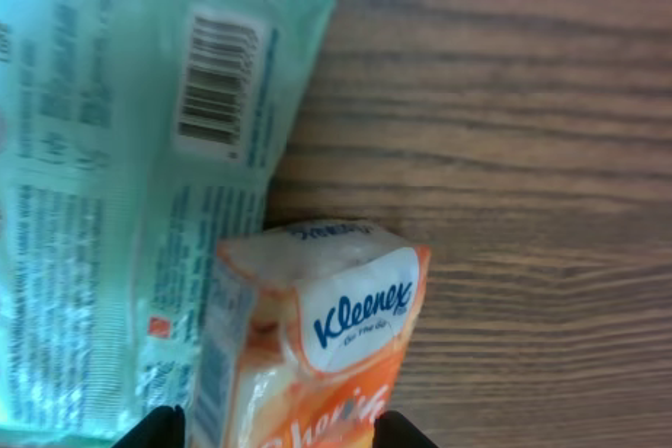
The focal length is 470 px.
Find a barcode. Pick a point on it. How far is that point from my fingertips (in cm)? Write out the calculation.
Where the fingertips would meet: pixel (281, 433), depth ≈ 9.5 cm
Barcode: pixel (217, 89), depth ≈ 9.7 cm
Ahead = object depth − fingertip depth = 9.7 − 9.5 = 0.2 cm
Right of the fingertips ≈ -1.3 cm
Down from the fingertips ≈ -7.0 cm
Straight-line distance = √(ahead² + right² + down²) = √(0.2² + (-1.3)² + (-7.0)²) = 7.1 cm
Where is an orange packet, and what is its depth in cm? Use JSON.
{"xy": [317, 288], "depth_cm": 9.2}
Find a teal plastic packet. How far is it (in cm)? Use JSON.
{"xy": [114, 102], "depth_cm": 9.7}
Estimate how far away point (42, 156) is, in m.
0.099
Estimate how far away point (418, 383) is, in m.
0.156
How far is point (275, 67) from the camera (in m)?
0.097
